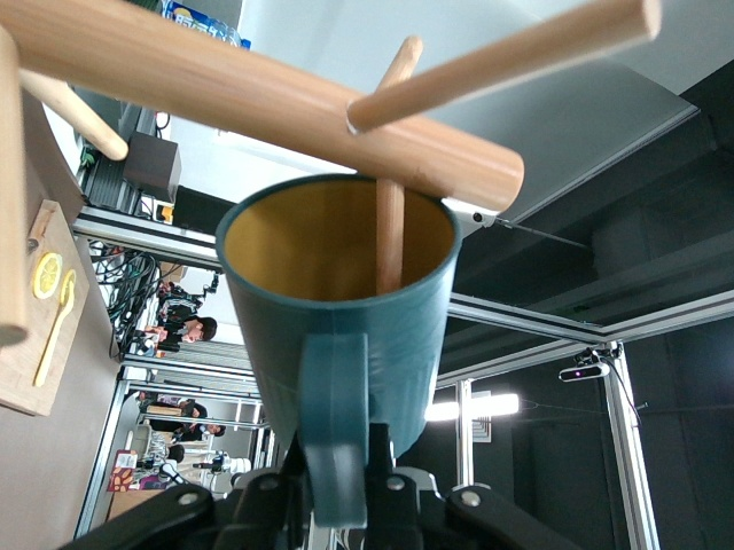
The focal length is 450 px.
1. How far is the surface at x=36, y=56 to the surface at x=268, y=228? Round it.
8 centimeters.
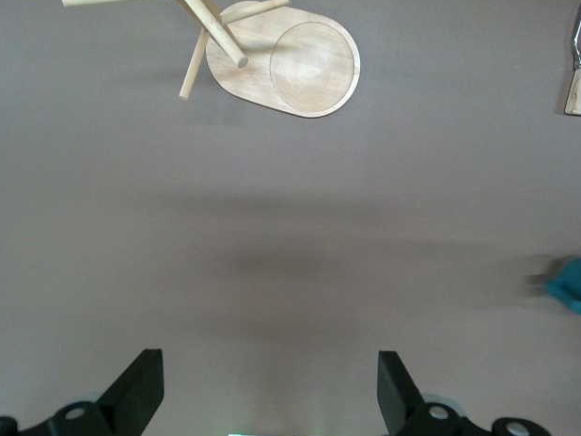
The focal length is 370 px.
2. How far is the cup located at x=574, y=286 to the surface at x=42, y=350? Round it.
88 centimeters.
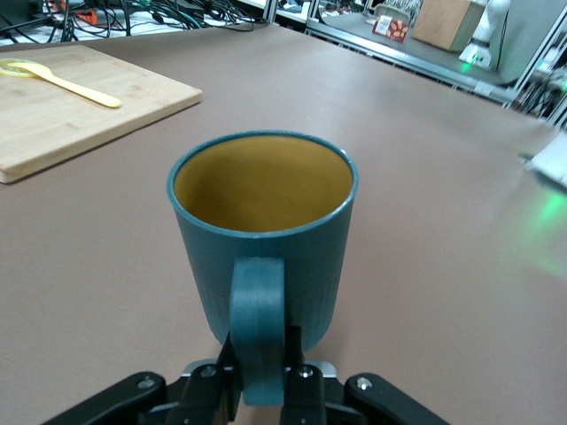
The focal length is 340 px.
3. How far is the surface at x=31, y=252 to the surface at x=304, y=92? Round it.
63 centimeters.
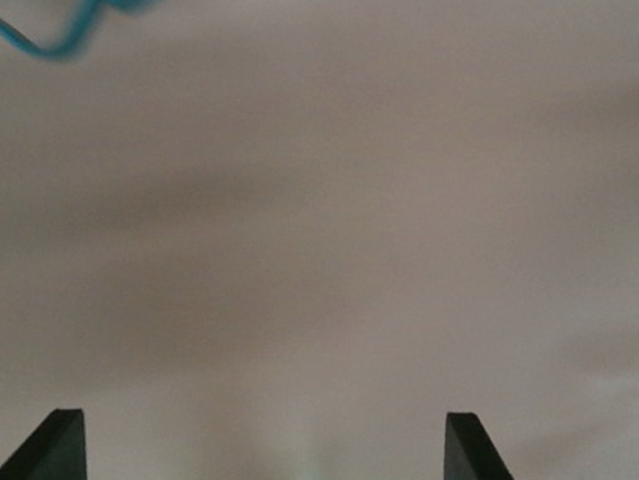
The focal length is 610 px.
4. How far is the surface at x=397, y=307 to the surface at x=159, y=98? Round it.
32 centimeters.
